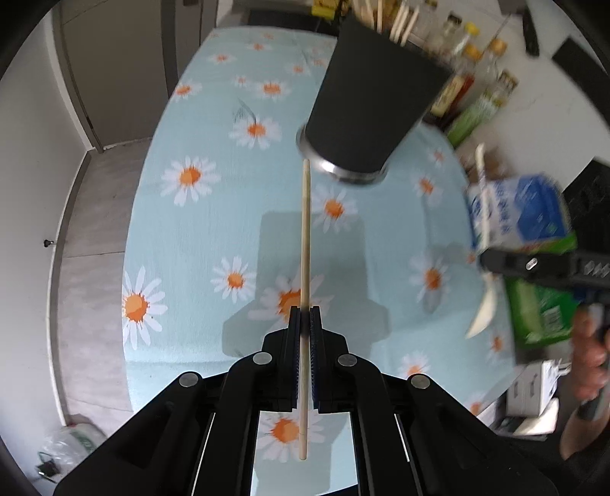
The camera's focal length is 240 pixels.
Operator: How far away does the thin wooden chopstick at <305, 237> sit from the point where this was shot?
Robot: Approx. 138mm
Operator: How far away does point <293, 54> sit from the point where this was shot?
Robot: Approx. 353mm
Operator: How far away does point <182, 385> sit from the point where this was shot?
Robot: Approx. 61mm
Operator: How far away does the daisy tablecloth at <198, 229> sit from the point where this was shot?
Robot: Approx. 190mm
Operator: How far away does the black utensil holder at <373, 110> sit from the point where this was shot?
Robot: Approx. 163mm
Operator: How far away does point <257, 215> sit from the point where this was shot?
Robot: Approx. 208mm
